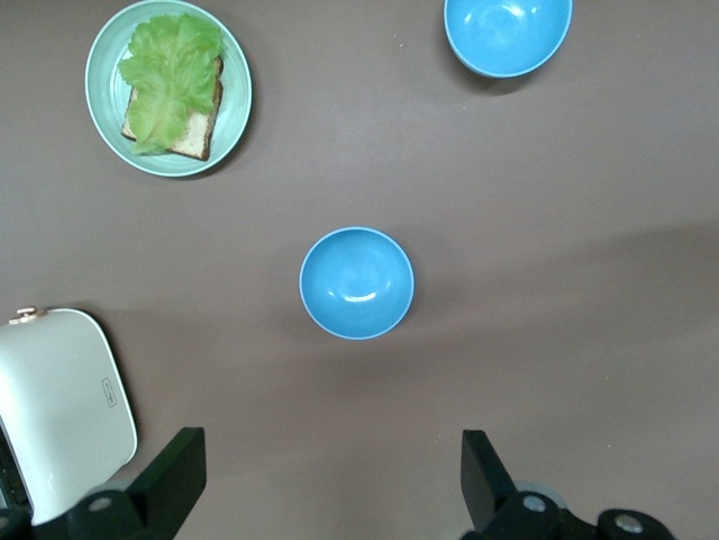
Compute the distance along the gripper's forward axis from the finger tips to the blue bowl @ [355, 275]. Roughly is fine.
About 39 cm along the axis.
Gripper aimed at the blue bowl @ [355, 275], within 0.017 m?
no
